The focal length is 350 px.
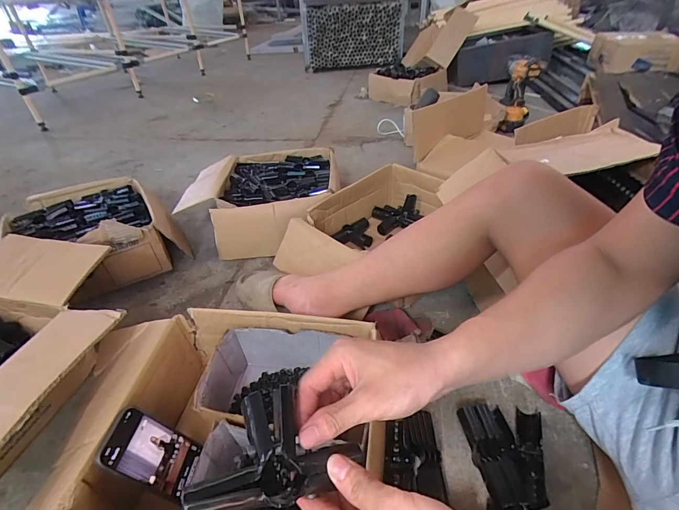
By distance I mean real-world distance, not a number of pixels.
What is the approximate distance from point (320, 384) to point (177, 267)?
2.378ft

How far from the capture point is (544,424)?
540 millimetres

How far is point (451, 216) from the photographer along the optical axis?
0.543m

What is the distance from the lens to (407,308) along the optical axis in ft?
2.395

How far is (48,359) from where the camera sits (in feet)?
1.614

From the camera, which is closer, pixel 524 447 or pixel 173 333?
pixel 524 447

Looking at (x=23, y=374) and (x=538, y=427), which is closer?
(x=23, y=374)

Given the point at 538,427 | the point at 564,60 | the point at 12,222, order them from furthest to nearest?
the point at 564,60, the point at 12,222, the point at 538,427

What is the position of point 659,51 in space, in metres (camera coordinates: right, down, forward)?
(1.445, -0.917, 1.605)

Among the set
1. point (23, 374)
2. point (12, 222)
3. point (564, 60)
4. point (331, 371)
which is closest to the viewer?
point (331, 371)

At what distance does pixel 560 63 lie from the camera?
2049 millimetres

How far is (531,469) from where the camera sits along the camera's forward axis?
47.8cm

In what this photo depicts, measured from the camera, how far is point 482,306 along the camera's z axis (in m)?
0.694

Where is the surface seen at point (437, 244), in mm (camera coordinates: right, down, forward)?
(151, -16, 544)

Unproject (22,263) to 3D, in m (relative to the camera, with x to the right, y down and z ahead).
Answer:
(-0.616, 0.016, 0.688)

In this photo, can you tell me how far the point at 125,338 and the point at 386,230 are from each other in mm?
628

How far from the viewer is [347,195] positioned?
908 millimetres

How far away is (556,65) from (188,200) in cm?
216.0

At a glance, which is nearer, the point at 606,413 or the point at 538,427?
the point at 606,413

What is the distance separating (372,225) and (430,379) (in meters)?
0.716

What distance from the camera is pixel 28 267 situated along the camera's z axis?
2.233 feet

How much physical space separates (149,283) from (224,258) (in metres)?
0.185

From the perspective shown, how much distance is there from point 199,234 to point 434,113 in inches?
28.48
